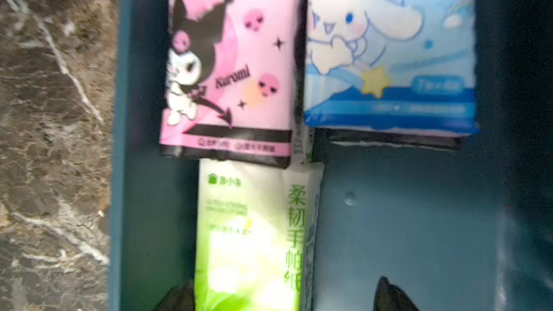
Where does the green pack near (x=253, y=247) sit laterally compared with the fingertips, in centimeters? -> 1.2 centimeters to the left
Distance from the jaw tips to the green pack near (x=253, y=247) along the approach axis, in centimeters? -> 3.5 centimeters
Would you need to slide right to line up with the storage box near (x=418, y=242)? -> yes
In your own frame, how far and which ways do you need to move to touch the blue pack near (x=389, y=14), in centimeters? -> 3.3 centimeters to the right / 7.1 centimeters up / 3.9 centimeters forward
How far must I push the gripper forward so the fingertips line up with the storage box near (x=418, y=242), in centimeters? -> 4.7 centimeters
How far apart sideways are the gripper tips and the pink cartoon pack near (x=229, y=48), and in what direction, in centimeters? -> 1.9 centimeters to the left
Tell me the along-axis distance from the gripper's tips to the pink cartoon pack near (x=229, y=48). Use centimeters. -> 4.6 centimeters
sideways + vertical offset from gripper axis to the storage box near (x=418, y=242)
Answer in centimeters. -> 6.4 centimeters to the right / 2.8 centimeters down
